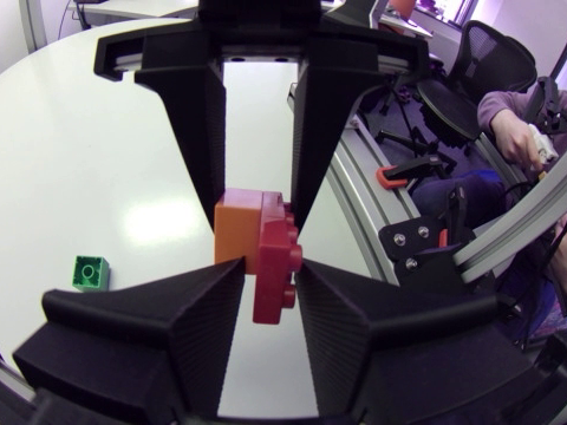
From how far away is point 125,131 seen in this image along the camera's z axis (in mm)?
321

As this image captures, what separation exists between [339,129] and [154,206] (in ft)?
0.788

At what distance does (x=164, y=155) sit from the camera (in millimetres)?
314

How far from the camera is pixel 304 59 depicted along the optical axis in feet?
0.326

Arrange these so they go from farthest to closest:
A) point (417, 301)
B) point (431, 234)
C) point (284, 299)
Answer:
point (431, 234) → point (284, 299) → point (417, 301)

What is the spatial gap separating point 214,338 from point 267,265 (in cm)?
2.8

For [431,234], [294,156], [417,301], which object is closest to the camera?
[417,301]

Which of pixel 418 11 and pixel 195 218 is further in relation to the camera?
pixel 418 11

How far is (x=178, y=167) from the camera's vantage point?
308 mm

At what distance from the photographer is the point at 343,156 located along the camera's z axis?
324 millimetres

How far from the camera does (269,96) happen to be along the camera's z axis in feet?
1.404

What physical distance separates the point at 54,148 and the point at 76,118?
6.9 cm

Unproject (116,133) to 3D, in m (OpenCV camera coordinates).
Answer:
(-0.236, -0.108, 0.315)

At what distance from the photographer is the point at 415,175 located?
1.029ft

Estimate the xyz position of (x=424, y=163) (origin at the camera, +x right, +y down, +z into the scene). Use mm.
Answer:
(180, -59, 304)

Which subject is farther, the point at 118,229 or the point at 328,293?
the point at 118,229

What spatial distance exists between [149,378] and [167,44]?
110mm

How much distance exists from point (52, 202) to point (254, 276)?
0.263 meters

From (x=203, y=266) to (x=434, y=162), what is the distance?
30.5cm

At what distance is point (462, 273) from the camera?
0.191 m

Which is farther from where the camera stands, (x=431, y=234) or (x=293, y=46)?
(x=431, y=234)

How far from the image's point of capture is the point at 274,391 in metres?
0.201

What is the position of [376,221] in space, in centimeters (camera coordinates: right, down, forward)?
(10.0, 1.1, 27.8)
